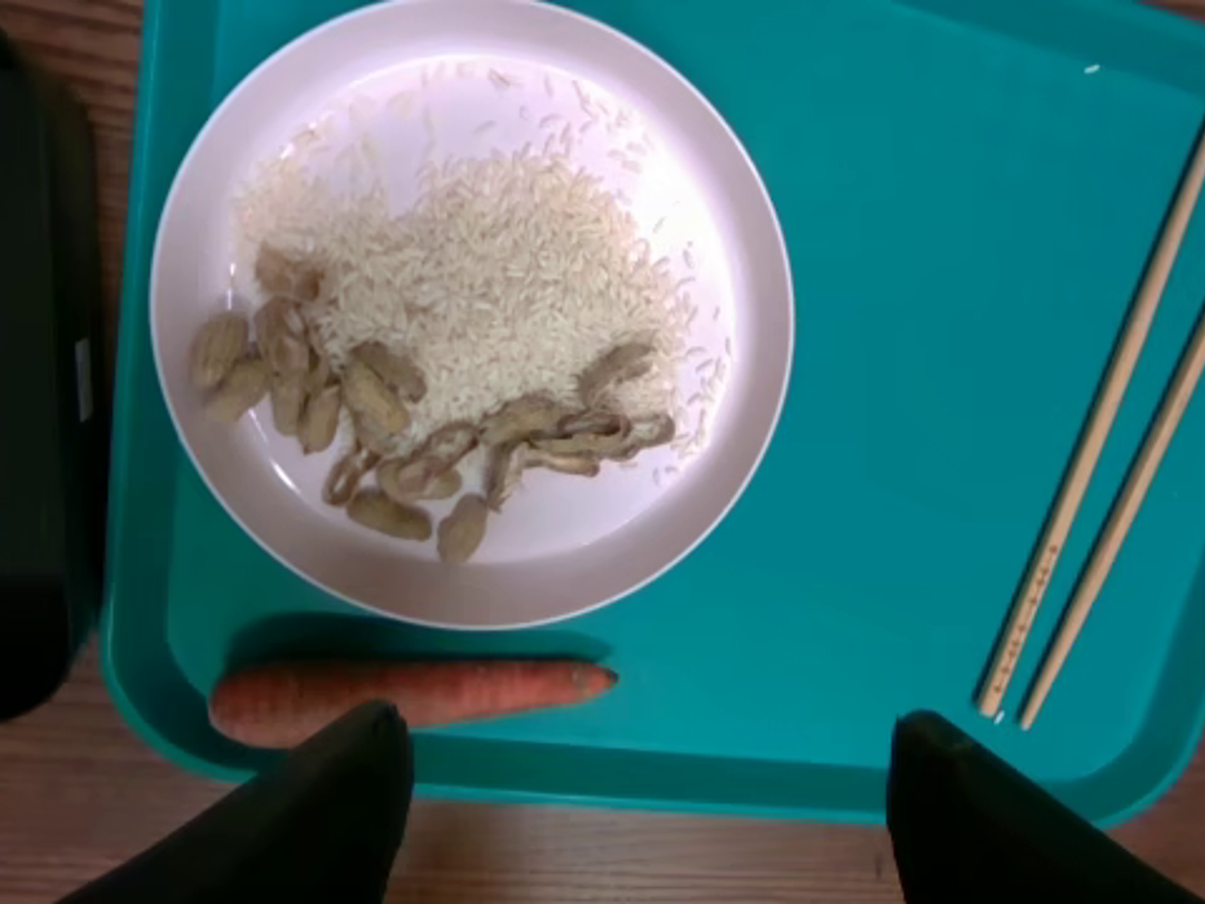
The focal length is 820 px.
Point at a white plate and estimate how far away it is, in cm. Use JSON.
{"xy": [480, 61], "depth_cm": 23.4}
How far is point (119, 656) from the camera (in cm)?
24.8
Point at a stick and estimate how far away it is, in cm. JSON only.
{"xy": [1161, 264], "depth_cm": 29.4}
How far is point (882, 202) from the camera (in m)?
0.273
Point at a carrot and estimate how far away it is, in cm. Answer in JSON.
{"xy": [274, 701], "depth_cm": 25.4}
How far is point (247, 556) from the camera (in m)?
0.263
